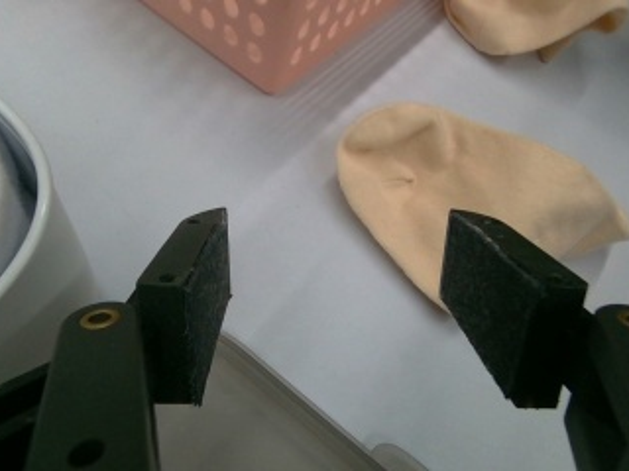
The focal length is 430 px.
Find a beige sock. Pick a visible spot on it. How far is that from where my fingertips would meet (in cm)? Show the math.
Where the fingertips would meet: at (332, 242), depth ≈ 11.2 cm
Beige sock: at (425, 161), depth ≈ 20.2 cm
Forward = object depth - fingertip depth = 20.2 - 11.2 = 9.0 cm
Right of the fingertips ≈ 5.2 cm
Down from the fingertips ≈ -3.7 cm
Distance = √(forward² + right² + down²) = √(9.0² + 5.2² + (-3.7)²) = 11.0 cm
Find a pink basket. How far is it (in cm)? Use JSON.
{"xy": [272, 38], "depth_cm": 18.8}
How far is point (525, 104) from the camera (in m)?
0.25
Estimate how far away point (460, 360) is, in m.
0.17
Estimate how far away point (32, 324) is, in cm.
10.6
